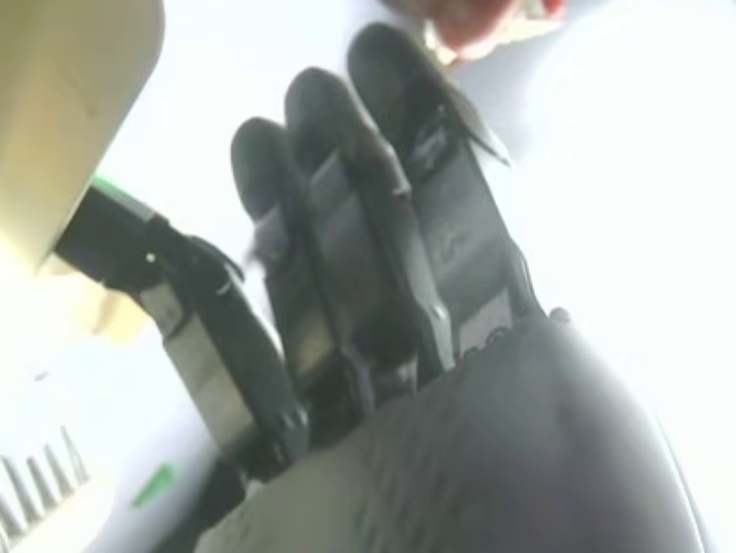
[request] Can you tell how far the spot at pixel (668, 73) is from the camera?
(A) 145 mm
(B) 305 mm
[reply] (B)
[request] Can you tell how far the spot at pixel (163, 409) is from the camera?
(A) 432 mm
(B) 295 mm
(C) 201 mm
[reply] (A)
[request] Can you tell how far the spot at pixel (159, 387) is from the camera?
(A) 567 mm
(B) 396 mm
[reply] (B)
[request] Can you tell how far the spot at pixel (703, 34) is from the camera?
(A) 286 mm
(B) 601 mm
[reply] (A)
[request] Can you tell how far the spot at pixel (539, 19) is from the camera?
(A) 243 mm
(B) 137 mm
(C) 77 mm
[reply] (A)
